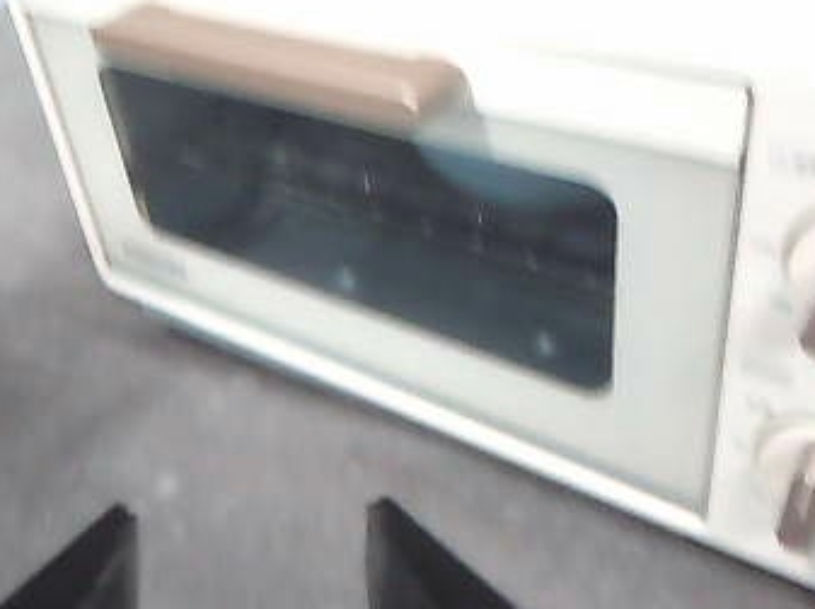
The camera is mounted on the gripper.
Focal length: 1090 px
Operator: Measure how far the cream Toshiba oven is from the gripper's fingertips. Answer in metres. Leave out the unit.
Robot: 0.232
